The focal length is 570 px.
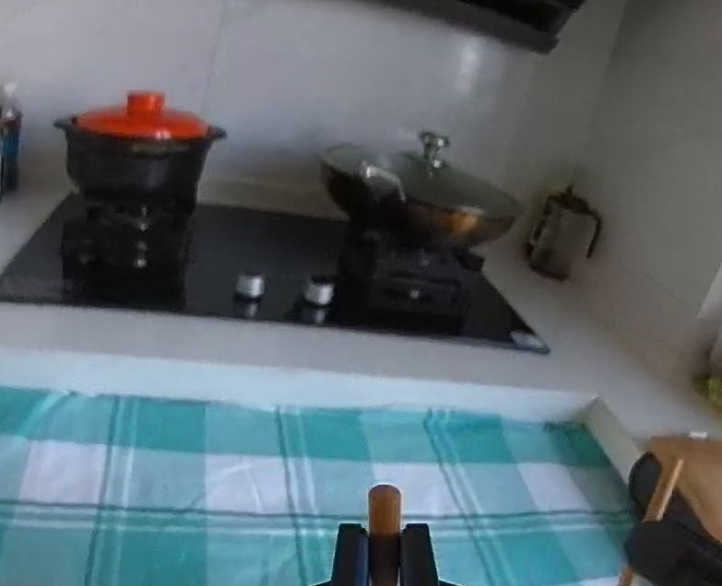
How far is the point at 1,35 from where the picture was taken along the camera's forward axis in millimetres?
825

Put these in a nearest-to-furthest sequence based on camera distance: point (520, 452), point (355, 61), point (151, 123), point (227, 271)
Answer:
point (520, 452) → point (151, 123) → point (227, 271) → point (355, 61)

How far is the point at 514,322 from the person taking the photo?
0.845 metres

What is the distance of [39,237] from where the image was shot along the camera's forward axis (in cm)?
74.0

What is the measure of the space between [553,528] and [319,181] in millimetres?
789

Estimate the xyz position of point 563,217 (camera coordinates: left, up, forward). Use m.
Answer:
(-0.405, 0.162, 1.100)

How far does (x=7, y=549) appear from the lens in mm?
357

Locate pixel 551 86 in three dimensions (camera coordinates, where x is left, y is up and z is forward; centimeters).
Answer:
(-39.1, 44.9, 110.3)

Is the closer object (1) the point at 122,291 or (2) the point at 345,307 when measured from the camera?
(1) the point at 122,291

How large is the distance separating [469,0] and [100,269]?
760 millimetres

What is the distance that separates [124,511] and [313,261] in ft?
1.678

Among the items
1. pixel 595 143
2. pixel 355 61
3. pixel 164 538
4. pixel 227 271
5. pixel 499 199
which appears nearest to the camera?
pixel 164 538

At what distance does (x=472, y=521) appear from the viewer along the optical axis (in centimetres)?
51.6

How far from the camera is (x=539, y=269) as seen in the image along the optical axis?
1149 mm

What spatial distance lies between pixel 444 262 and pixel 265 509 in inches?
19.90

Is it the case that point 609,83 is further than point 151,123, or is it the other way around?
point 609,83

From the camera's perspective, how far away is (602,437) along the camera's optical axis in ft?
2.227

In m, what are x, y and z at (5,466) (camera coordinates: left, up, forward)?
(0.329, -0.144, 0.432)

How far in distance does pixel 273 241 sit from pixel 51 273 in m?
0.359

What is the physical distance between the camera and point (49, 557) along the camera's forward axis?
36.3cm

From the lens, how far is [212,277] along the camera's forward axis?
742 millimetres

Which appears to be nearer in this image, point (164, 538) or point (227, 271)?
point (164, 538)

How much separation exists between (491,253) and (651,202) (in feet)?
1.153
